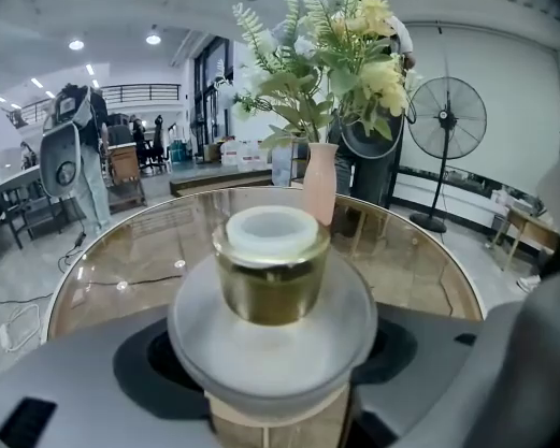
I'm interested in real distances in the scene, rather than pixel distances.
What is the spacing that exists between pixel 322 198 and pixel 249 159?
269.7 cm

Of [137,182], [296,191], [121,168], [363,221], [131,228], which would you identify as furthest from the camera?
[137,182]

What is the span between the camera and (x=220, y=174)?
231.3 cm

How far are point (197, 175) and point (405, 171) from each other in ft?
9.497

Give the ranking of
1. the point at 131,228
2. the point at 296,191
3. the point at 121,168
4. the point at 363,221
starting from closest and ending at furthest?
the point at 131,228, the point at 363,221, the point at 296,191, the point at 121,168

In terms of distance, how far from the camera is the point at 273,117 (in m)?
2.771

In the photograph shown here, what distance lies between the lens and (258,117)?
3006 millimetres

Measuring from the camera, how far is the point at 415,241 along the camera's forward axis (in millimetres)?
281

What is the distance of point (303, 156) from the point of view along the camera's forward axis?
2022 millimetres

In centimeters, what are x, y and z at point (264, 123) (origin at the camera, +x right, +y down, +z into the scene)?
(-27.6, -205.3, 295.4)

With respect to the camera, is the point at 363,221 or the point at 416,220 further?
the point at 416,220

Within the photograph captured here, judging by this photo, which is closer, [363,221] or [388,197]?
[363,221]

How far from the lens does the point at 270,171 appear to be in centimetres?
295.7

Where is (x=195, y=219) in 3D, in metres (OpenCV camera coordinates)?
(-0.229, -0.011, 0.404)

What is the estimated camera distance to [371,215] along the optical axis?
0.385m

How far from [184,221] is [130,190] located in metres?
1.944

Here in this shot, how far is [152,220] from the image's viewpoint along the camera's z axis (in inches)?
12.25

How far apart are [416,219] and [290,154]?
1687 mm

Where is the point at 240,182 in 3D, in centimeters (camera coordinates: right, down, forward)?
(-58.9, -63.0, 232.7)

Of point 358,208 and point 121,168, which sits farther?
point 121,168

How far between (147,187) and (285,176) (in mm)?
1959

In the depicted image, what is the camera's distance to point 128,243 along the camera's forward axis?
0.249m
